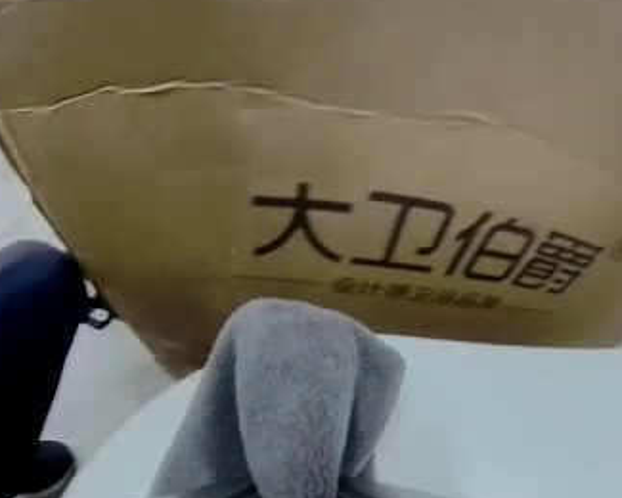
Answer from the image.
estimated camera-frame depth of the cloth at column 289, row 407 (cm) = 8
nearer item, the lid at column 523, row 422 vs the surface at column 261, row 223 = lid at column 523, row 422
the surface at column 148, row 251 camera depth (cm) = 28
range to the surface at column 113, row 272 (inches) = 12
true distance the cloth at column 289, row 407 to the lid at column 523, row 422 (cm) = 16
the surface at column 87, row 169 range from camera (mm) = 208
